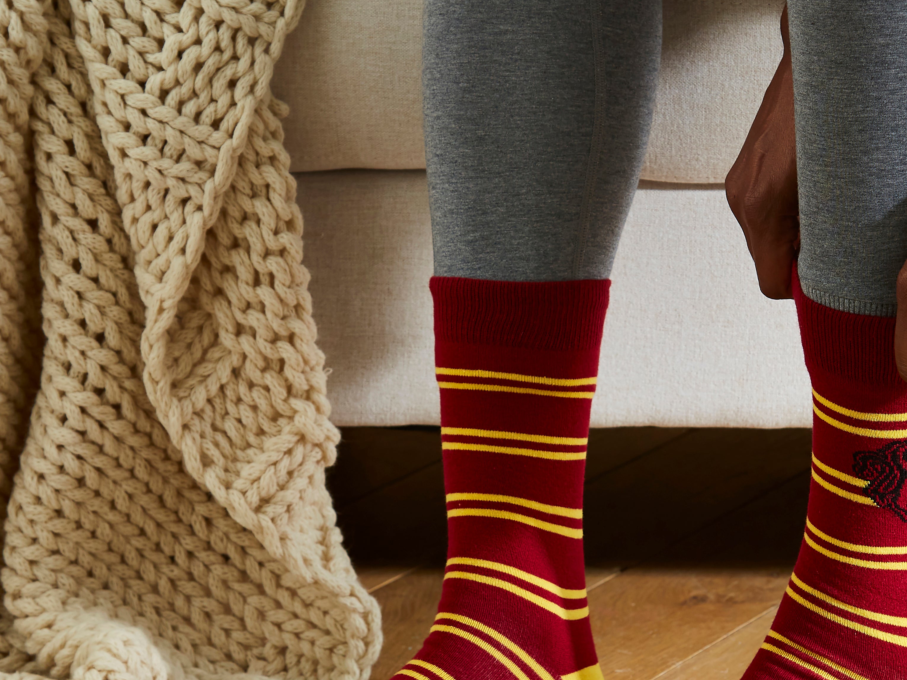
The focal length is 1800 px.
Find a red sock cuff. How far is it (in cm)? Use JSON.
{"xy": [519, 312], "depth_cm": 107.2}
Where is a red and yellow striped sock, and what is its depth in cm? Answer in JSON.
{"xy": [812, 666], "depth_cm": 103.3}
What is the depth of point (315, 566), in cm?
117.2
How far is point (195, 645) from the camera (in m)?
1.209
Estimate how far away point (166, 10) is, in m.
1.131
